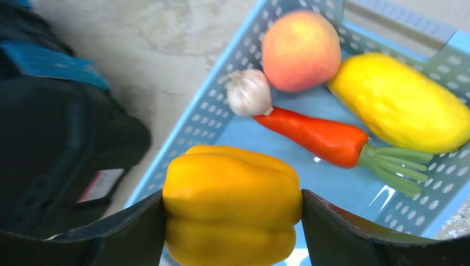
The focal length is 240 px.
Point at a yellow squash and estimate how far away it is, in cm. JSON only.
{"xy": [415, 114], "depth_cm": 18.6}
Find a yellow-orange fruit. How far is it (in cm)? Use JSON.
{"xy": [301, 50], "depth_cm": 20.0}
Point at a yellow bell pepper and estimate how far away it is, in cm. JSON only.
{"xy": [232, 194], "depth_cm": 12.3}
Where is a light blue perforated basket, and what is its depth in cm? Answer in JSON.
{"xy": [354, 190], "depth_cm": 24.5}
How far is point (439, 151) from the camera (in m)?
0.183
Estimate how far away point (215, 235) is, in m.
0.126
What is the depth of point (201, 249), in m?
0.124
